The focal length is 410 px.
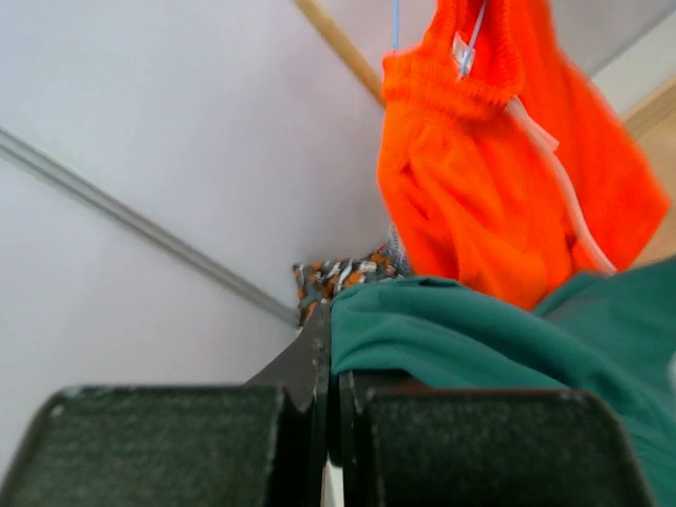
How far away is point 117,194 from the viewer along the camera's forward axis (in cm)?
73.7

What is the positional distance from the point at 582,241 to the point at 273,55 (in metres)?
0.526

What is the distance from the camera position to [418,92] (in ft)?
1.198

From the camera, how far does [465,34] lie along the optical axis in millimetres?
422

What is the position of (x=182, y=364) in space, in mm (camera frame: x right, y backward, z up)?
(-257, -660, -183)

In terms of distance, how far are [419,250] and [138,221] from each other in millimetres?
595

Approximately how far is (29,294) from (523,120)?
0.645 m

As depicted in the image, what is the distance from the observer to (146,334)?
2.104ft

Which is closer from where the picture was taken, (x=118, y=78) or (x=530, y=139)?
(x=530, y=139)

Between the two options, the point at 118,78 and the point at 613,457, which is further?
the point at 118,78

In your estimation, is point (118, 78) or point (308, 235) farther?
point (308, 235)

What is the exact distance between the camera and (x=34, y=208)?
0.620 m

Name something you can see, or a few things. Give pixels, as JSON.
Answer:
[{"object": "dark teal shorts", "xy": [475, 329]}]

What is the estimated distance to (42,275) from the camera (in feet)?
1.853

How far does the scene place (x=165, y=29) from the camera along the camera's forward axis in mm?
599

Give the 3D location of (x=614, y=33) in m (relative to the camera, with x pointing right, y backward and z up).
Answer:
(0.496, -0.744, 0.396)

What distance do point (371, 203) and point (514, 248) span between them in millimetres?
468

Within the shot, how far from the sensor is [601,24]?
730 millimetres
